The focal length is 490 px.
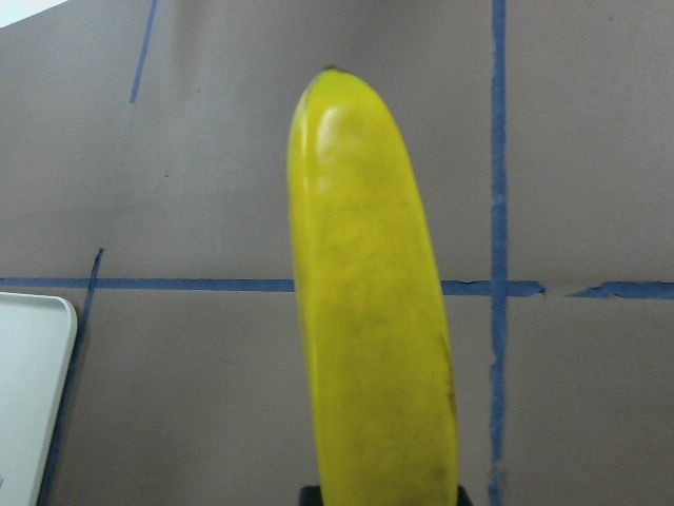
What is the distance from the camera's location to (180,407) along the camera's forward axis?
41.0 cm

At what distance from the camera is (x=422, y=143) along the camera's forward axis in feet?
1.215

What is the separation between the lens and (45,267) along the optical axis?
1.784ft

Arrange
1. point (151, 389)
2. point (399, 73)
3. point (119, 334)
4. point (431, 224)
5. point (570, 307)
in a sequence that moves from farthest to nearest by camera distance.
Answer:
point (119, 334) → point (151, 389) → point (399, 73) → point (431, 224) → point (570, 307)

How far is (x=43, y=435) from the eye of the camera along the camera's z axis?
46.8cm

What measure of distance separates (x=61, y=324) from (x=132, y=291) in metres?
0.099

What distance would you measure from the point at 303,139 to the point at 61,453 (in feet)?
1.555

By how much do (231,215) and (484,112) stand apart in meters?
0.231

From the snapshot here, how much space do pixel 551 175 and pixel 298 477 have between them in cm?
27.1

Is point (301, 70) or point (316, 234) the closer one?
point (316, 234)

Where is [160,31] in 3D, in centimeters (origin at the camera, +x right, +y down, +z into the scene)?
(-20.5, -25.4, 56.1)

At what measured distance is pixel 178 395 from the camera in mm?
413

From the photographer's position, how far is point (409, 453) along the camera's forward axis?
0.110 metres

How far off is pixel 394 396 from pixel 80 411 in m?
0.452

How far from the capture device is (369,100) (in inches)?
5.00

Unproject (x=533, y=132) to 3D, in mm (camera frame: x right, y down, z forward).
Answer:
(134, -82, 334)

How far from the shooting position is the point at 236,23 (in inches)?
19.84

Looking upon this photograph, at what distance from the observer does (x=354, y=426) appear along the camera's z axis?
0.112 metres

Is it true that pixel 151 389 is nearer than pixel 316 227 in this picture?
No

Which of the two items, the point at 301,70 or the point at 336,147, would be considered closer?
the point at 336,147

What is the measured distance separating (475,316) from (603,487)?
0.116 m

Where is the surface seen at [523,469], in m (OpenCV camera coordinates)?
(0.109, 0.128, 0.286)

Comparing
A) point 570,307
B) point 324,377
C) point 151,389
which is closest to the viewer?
point 324,377
